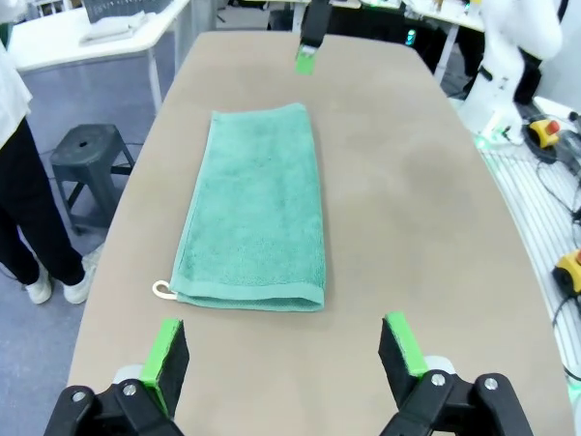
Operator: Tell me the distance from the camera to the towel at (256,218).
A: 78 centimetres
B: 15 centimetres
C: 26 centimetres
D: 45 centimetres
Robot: D
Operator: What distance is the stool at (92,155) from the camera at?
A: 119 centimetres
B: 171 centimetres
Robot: A
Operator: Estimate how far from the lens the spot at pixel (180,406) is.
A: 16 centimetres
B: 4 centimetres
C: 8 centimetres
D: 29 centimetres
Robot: D
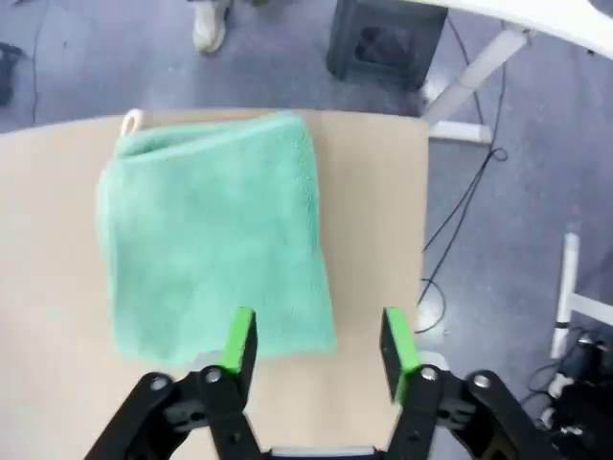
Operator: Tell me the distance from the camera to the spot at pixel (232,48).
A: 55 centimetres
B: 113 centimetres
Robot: B
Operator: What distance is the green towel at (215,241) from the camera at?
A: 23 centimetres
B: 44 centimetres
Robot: A
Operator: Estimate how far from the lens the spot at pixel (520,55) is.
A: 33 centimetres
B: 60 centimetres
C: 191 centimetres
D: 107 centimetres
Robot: D
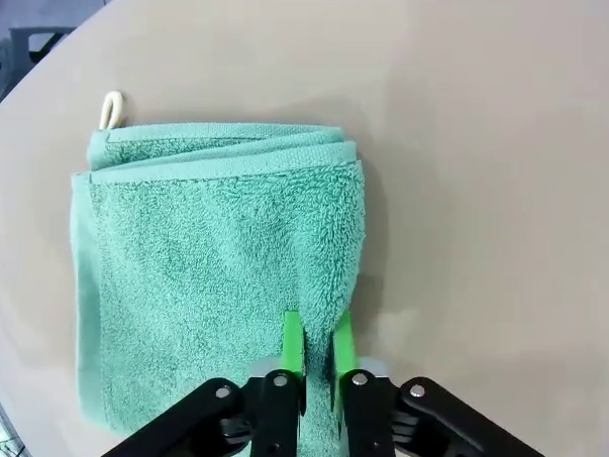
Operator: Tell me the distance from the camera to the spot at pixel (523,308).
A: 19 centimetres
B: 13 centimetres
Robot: B
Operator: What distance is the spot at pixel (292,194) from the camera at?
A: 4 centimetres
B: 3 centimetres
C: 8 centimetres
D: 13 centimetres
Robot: D
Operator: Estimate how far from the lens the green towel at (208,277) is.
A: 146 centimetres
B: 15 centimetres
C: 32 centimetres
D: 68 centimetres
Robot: B
